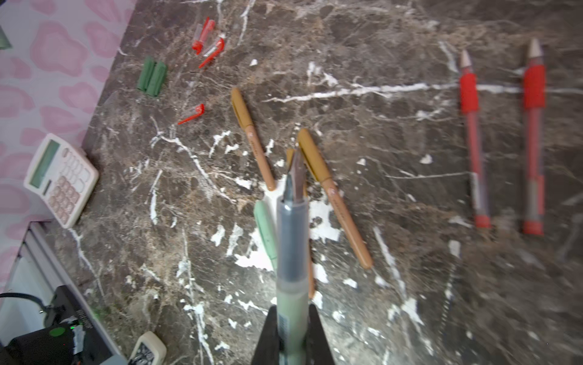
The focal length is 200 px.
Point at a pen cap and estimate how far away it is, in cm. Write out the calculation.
Location: (314, 160)
Opposite edges: (299, 130), (324, 180)
Span in pixels = sqrt((324 - 299)^2 + (180 - 130)^2) = 56 px
True span ≈ 5.6 cm
Depth = focal length * true span / span in pixels = 200 * 5.6 / 56 = 20.0 cm
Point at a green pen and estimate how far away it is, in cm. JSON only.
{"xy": [262, 214], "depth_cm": 21.8}
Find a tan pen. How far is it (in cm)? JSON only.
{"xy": [240, 108], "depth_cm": 25.2}
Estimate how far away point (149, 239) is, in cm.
29.9
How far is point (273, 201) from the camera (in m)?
0.23
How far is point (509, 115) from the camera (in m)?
0.16
